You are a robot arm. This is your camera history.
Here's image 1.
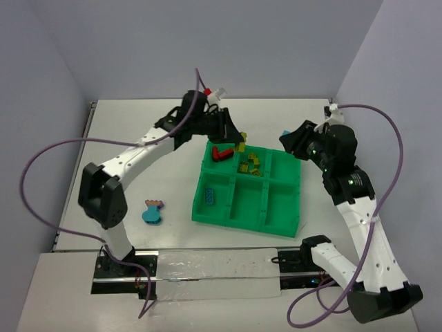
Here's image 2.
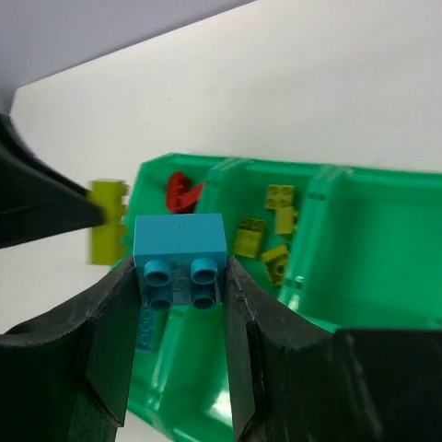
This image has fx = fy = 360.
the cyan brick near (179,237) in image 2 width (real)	3.3 cm
